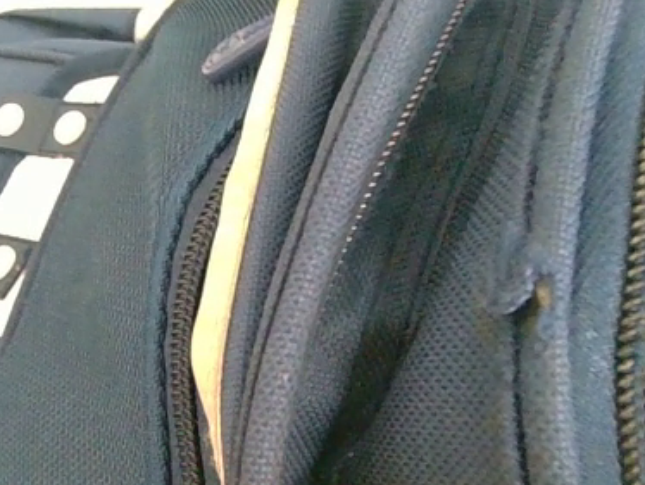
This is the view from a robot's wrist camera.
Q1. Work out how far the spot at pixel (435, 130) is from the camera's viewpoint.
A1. 0.094 meters

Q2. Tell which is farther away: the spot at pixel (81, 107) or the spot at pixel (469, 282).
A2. the spot at pixel (81, 107)

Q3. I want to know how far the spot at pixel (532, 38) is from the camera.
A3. 0.093 meters

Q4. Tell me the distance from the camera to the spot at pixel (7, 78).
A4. 0.304 meters

